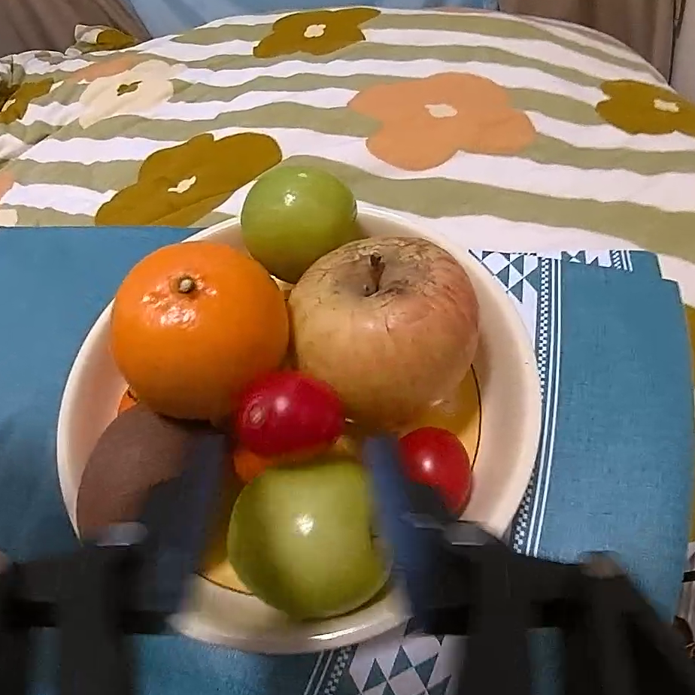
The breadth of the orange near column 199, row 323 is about 59 millimetres.
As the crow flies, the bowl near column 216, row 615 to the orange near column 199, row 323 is 98 millimetres.
